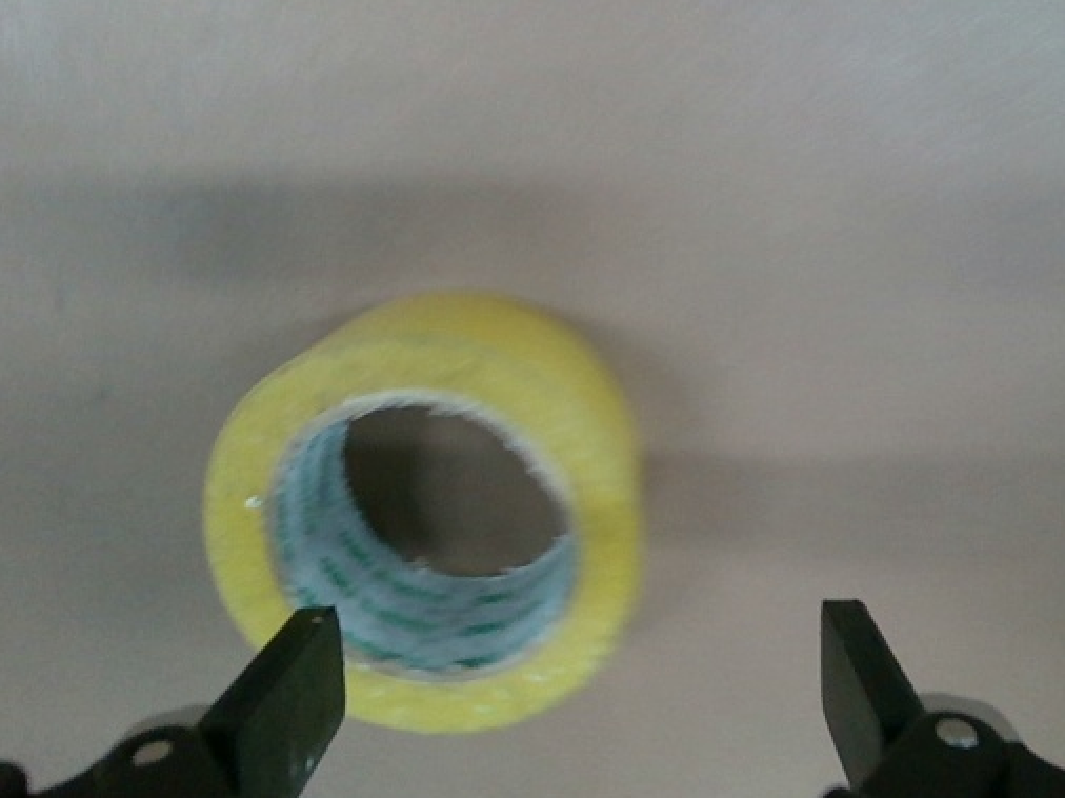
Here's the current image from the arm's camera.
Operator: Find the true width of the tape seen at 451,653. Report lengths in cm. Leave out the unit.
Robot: 10.5
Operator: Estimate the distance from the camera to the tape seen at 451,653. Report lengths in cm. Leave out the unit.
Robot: 21.9
